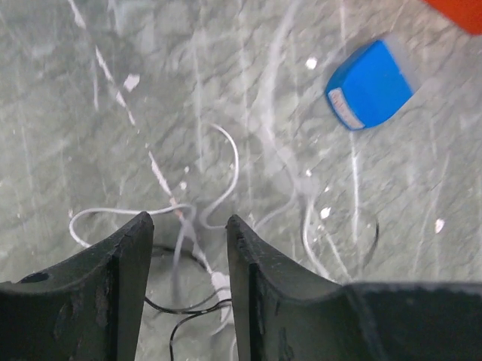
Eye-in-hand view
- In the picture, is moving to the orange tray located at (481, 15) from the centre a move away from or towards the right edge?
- towards
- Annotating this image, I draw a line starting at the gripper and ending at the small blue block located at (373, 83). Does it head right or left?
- right
